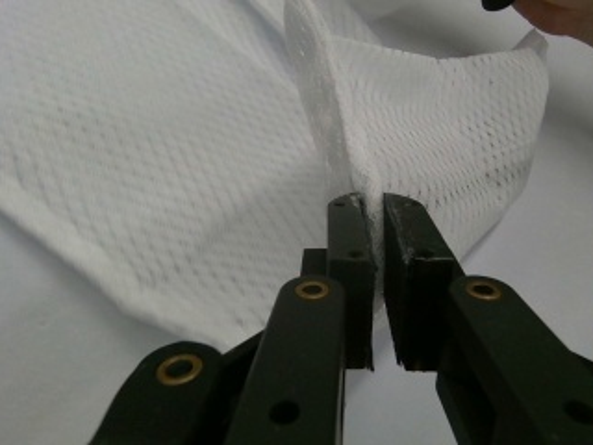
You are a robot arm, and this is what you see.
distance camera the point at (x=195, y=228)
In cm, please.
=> 17.3 centimeters
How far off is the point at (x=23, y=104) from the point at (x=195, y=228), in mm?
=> 89 millimeters
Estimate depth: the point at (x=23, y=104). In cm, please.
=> 17.9 centimeters
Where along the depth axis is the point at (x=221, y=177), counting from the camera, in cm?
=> 18.9 centimeters
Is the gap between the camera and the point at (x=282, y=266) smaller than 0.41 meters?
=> yes
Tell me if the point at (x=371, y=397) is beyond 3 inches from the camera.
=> yes
